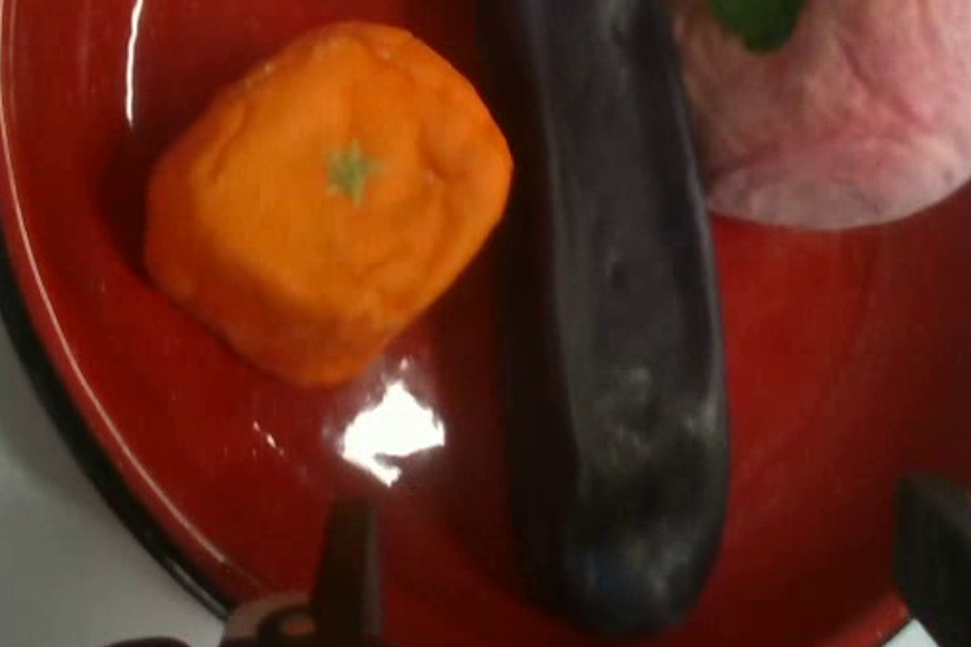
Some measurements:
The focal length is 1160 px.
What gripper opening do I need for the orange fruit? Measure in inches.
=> 2.5
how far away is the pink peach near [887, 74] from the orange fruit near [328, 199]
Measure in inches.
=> 4.2
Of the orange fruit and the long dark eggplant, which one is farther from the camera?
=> long dark eggplant
